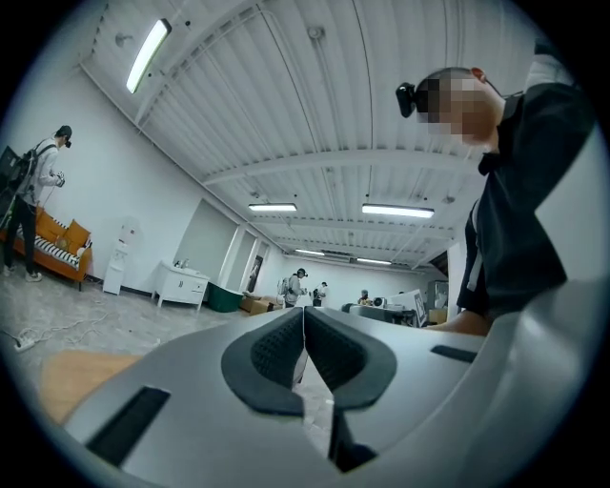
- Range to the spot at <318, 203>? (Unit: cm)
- 299.5 centimetres
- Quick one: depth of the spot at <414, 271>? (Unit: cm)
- 428.3 centimetres
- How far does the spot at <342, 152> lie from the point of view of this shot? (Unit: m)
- 1.675 metres
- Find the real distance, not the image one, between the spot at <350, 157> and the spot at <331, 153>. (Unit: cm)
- 27.1 centimetres
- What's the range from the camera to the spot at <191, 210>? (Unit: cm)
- 278.1 centimetres
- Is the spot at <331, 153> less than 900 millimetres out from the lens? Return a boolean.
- false
